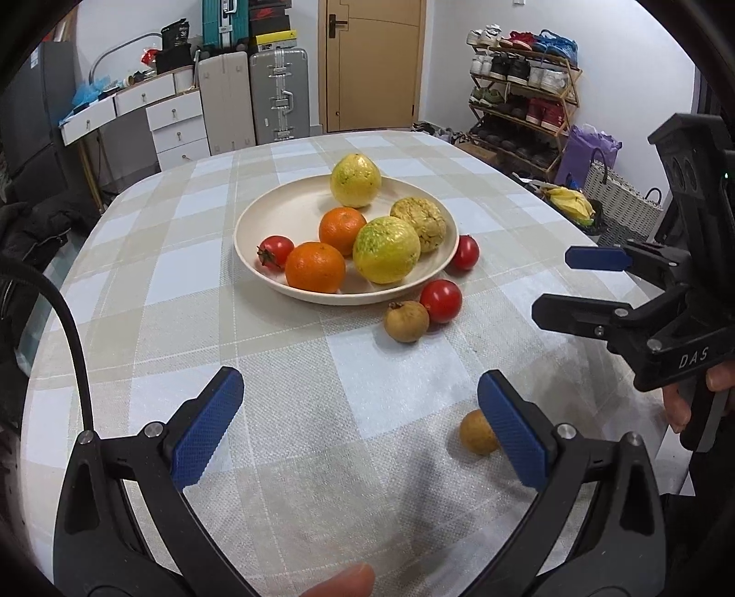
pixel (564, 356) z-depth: 20 cm
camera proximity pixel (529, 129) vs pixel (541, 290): Pixel (541, 290)
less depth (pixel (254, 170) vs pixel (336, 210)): Pixel (336, 210)
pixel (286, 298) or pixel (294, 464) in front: Pixel (294, 464)
